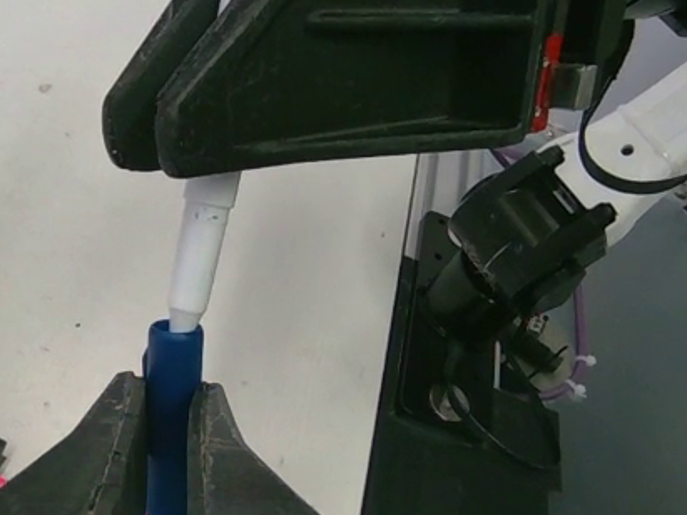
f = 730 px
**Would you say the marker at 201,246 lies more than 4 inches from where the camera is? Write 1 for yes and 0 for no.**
1

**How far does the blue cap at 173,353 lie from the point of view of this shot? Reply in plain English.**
The z-distance from the camera to the blue cap at 173,353 is 5.2 inches.

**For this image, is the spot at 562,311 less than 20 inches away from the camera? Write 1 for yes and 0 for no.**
0

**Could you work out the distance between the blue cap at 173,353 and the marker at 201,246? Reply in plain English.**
A straight line from the blue cap at 173,353 to the marker at 201,246 would be 0.8 inches long.

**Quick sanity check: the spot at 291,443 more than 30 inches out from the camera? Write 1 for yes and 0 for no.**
0

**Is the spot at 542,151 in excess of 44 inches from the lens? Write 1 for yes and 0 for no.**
0

